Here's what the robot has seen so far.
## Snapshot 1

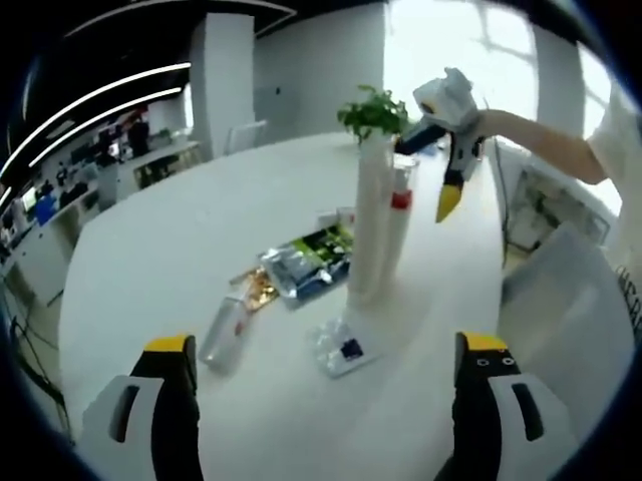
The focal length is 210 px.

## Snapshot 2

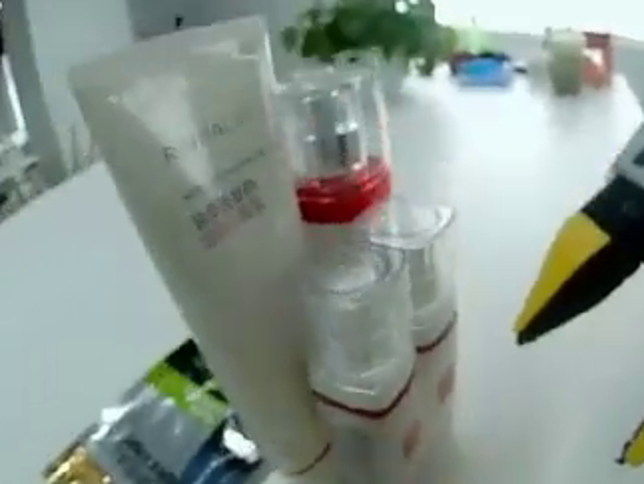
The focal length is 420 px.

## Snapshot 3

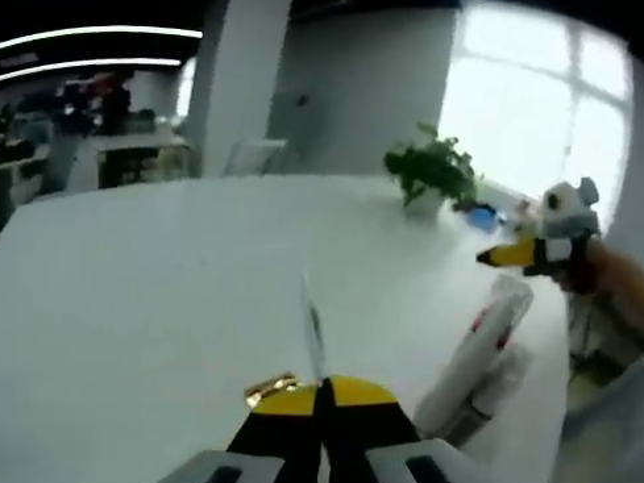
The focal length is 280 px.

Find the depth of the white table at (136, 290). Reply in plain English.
About 34.4 cm from the camera.

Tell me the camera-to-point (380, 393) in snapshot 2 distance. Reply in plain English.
Estimated at 11.5 cm.

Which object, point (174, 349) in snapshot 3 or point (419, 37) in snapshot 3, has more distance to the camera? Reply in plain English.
That's point (419, 37) in snapshot 3.

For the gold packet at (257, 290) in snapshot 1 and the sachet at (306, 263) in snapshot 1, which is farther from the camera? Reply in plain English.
The sachet is deeper.

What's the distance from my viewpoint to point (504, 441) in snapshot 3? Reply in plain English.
Point (504, 441) in snapshot 3 sits about 20.6 cm away.

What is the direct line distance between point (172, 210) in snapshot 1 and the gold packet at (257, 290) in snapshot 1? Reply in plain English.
The distance is about 42.3 cm.

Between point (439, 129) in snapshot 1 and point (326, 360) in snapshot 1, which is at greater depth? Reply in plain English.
point (439, 129) in snapshot 1

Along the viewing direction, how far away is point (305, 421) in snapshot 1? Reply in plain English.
About 14.1 cm.

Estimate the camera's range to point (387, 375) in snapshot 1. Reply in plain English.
Looks like 17.9 cm.

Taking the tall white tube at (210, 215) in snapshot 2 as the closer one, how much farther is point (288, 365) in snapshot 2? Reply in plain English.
2.9 cm more distance.

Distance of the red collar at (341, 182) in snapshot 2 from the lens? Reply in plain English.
I'd estimate 14.1 cm.

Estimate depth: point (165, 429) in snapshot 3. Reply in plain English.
Depth: 18.0 cm.

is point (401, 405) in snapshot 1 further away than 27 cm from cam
No.

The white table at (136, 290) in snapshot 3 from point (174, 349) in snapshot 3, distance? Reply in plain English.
Somewhere around 13.9 cm.

